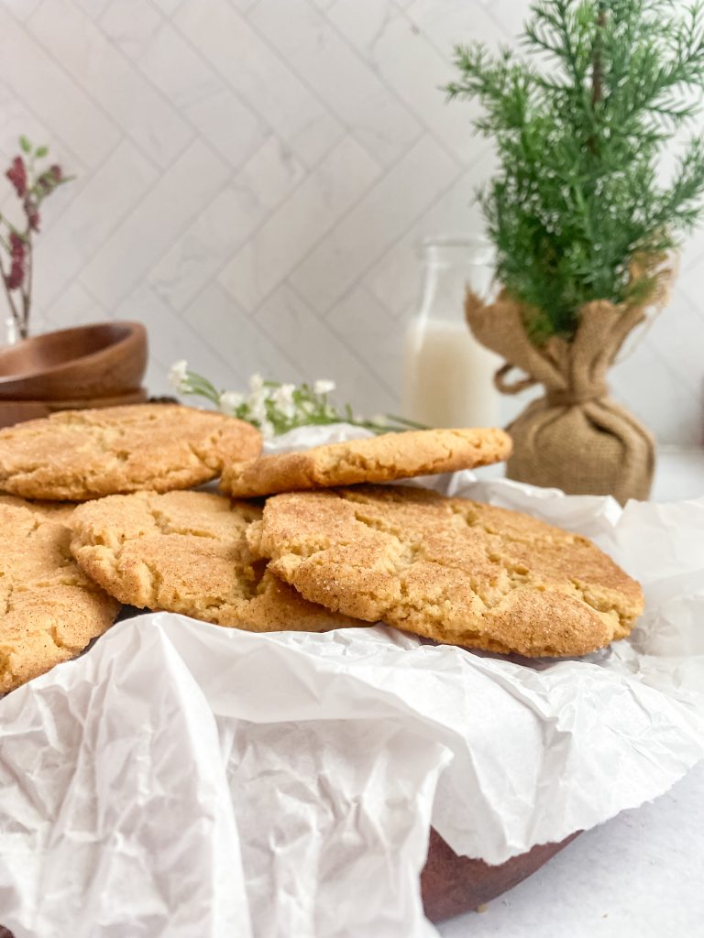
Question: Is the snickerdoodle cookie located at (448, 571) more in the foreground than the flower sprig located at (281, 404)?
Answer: yes

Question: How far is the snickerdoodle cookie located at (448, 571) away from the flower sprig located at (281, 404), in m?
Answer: 0.181

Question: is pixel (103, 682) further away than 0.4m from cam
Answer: no

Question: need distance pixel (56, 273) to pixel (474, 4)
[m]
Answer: 0.242

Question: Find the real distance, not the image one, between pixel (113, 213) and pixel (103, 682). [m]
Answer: 0.365

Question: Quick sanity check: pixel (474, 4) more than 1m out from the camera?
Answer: no

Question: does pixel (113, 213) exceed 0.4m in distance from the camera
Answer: yes

